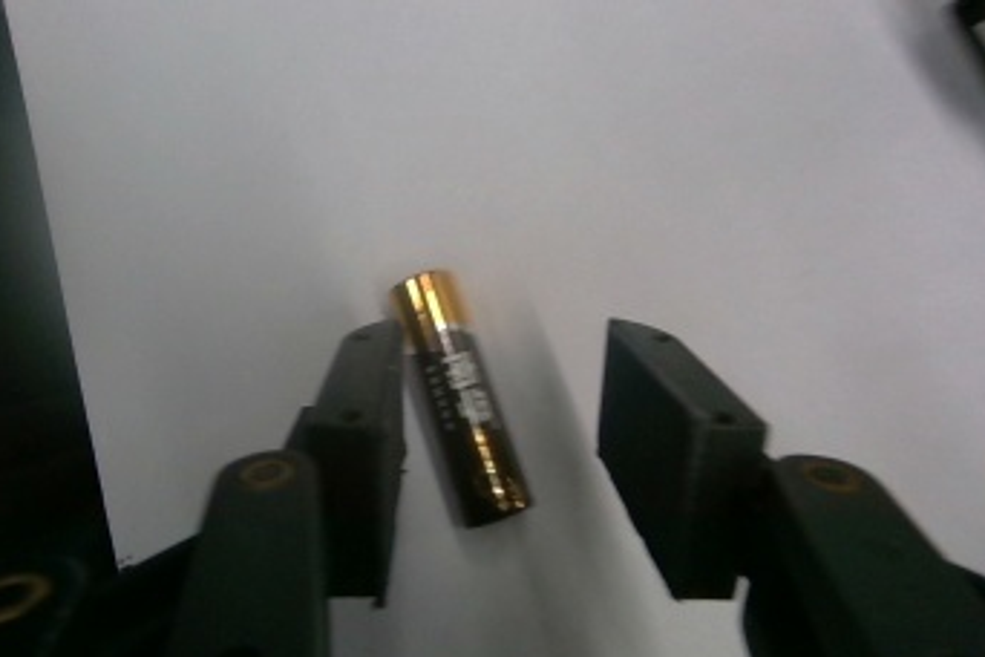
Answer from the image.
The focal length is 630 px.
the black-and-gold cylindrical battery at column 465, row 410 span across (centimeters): 1.3
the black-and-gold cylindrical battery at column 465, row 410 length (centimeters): 4.9
